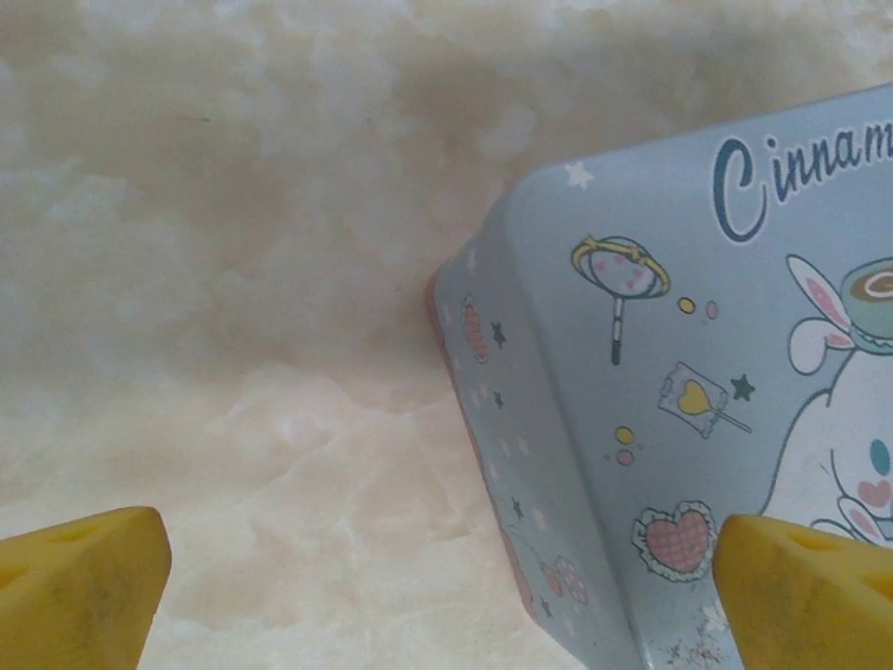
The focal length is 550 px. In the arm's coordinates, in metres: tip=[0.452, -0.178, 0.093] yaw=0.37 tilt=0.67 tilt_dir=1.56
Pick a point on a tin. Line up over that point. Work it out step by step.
Tin: at (670, 351)
Spot straight below the gripper: (367, 490)
Offset right in the picture ≈ 0.048 m
Offset up in the picture ≈ 0.035 m
Picture right, in the arm's axes = (cos(yaw), sin(yaw)) = (cos(0.37), sin(0.37)) = (0.932, 0.362)
Picture up, in the arm's axes = (-sin(yaw), cos(yaw)) = (-0.362, 0.932)
Move = offset right · picture right + offset up · picture up = 0.048 · (0.932, 0.362) + 0.035 · (-0.362, 0.932) = (0.032, 0.050) m
New position = tip + move = (0.452, -0.178) + (0.032, 0.050) = (0.484, -0.128) m
Distance to move = √(0.032² + 0.050²) = 0.059 m
Lined up before moving (within 0.02 m)? 0.059 ≥ 0.02, so no
